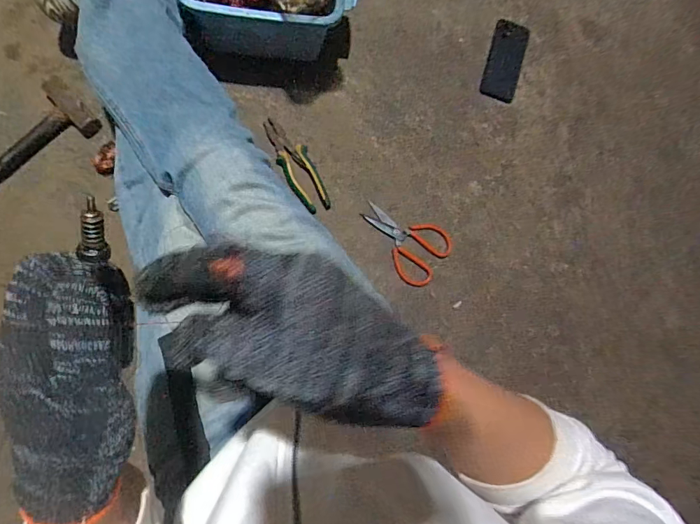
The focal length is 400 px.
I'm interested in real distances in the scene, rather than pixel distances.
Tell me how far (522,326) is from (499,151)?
0.352m

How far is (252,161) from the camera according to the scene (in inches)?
19.78

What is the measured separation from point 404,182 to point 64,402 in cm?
70.7

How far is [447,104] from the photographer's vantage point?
0.819 metres

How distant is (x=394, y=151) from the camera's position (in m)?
0.800

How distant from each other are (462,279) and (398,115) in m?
0.348

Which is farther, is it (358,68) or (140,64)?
(358,68)

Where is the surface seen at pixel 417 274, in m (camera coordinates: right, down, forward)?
(0.132, 0.025, 0.810)

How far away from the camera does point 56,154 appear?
69.6cm

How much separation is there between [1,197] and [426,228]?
30.73 inches

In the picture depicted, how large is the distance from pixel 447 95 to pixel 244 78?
15.36 inches

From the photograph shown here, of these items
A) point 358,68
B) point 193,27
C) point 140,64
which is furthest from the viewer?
point 358,68

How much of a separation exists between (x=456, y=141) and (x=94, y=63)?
63.1 cm

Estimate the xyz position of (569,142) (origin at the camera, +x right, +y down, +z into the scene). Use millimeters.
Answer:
(430, -235, 837)

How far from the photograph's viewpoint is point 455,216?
2.696 feet

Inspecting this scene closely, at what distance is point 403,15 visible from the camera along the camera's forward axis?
0.804m

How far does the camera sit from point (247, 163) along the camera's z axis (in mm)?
491

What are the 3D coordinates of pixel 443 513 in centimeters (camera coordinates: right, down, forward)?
(5.7, 15.5, 24.7)

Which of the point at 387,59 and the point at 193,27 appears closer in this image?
the point at 193,27

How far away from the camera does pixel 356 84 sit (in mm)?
795

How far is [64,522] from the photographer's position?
18.4 centimetres

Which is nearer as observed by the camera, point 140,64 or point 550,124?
point 140,64

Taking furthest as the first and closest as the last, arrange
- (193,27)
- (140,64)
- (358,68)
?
(358,68) > (193,27) > (140,64)
